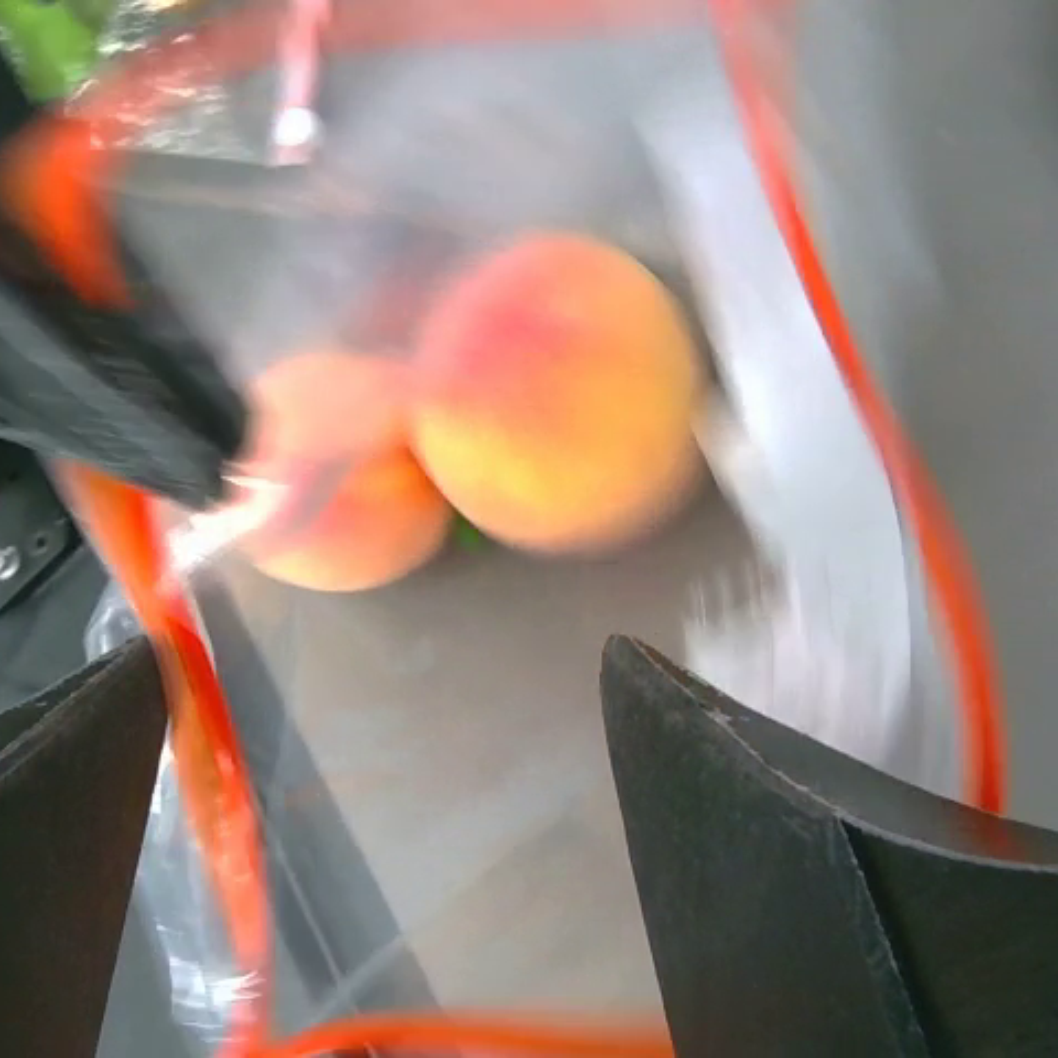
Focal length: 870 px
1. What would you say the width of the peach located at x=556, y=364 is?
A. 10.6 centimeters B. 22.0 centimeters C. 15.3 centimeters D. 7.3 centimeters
D. 7.3 centimeters
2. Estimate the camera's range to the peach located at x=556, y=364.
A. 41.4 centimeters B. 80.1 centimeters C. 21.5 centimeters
C. 21.5 centimeters
